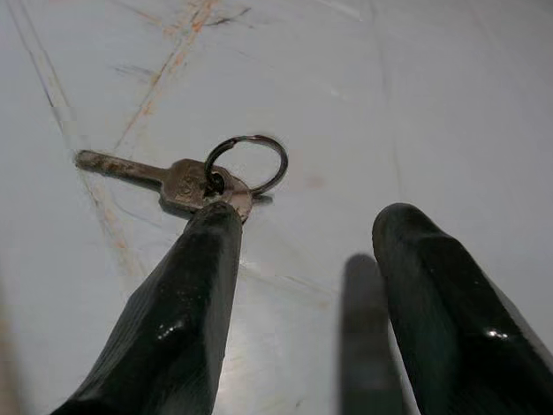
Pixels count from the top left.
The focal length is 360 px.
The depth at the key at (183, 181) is 11.3 cm.
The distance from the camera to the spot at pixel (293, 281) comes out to 10.7 cm.
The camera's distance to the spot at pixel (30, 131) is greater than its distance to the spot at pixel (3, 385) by 3.9 cm.
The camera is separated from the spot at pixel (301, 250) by 11.5 cm.
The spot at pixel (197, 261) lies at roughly 7.2 cm from the camera.
